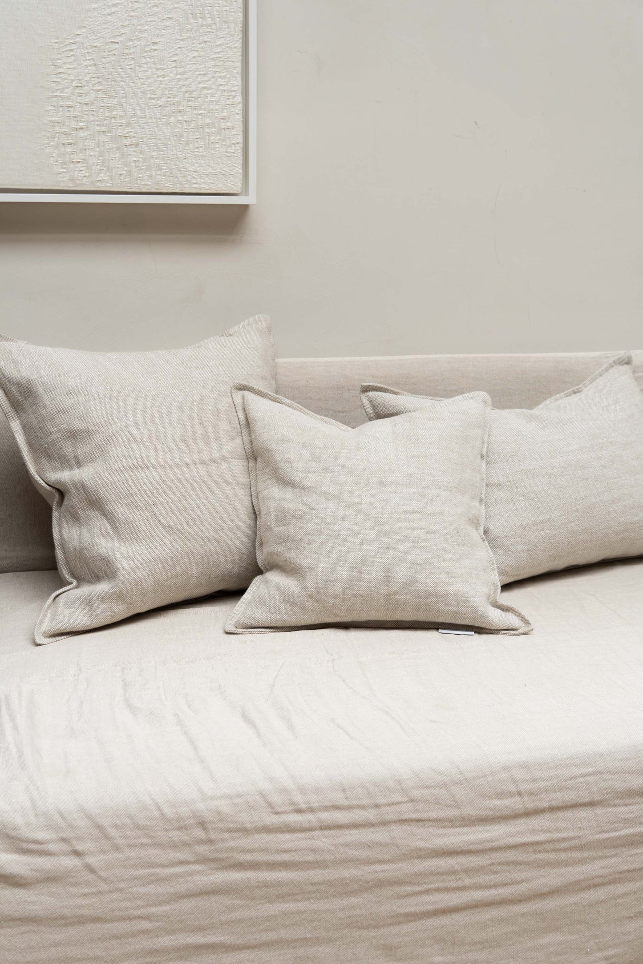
The camera sees the square linen cushion @ x=370, y=518 at a depth of 5.7 ft.
At its longest, the square linen cushion @ x=370, y=518 measures roughly 1.5 ft.
